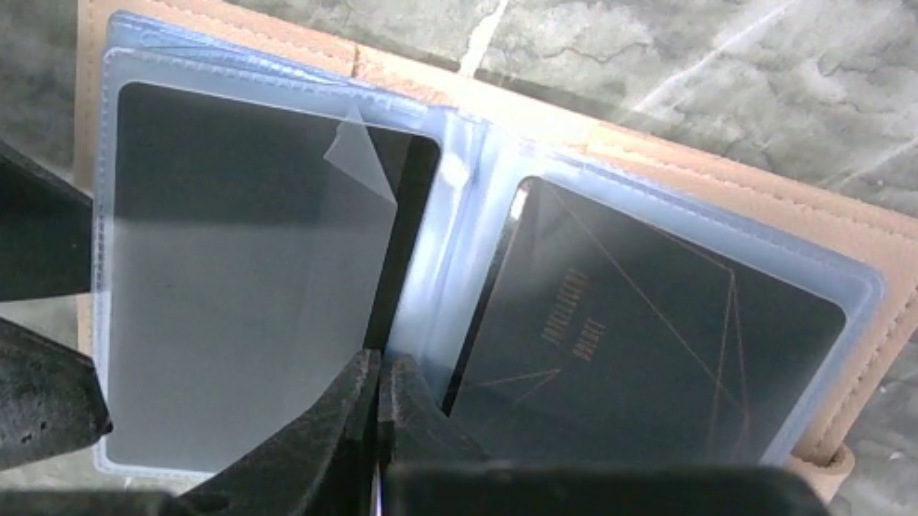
[INFO] distance, fingertips to the tan card holder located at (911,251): 4 inches
